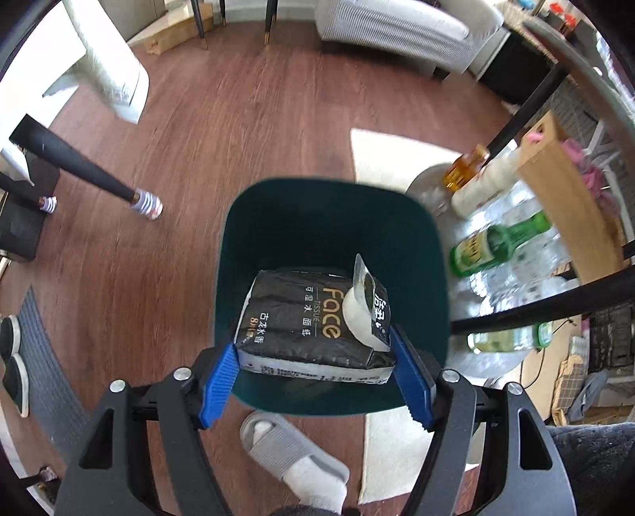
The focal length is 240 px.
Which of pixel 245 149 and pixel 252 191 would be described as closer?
pixel 252 191

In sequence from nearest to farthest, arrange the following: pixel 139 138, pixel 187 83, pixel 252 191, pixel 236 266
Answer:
pixel 252 191
pixel 236 266
pixel 139 138
pixel 187 83

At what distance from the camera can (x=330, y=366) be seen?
0.093m

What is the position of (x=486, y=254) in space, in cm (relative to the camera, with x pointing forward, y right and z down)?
(30.3, 25.9, -1.3)

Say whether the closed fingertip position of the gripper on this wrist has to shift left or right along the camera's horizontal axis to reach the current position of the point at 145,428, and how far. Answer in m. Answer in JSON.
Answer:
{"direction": "left", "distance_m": 0.058}

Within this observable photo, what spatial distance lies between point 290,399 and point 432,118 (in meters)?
0.950

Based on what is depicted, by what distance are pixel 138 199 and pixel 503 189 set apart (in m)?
0.713

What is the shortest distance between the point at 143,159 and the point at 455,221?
0.816m

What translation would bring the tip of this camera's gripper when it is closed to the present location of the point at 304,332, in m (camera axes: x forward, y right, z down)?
(-0.028, -0.004, -0.005)

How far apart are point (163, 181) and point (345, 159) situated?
484 mm

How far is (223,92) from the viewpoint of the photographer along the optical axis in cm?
62.9

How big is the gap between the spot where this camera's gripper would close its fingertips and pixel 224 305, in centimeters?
11.8

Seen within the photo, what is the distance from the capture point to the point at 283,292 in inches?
4.75

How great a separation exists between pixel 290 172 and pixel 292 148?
0.264 feet

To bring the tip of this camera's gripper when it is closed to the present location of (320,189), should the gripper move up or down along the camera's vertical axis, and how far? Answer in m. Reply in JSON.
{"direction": "up", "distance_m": 0.112}

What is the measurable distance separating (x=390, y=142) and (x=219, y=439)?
874mm

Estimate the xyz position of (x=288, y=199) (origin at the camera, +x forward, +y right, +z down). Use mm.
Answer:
(265, -30, -71)

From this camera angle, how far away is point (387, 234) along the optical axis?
319 mm

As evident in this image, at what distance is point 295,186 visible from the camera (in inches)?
9.57

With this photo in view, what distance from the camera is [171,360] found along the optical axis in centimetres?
41.8

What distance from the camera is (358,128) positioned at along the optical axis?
24.94 inches

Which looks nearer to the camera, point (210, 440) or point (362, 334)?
point (362, 334)

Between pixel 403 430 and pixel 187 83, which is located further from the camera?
pixel 187 83

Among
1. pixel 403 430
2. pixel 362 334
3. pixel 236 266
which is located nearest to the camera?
pixel 362 334

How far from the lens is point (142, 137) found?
0.551 metres

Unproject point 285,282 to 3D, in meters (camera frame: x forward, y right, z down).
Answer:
(0.126, -0.016, 0.010)

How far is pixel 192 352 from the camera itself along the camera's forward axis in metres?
0.429
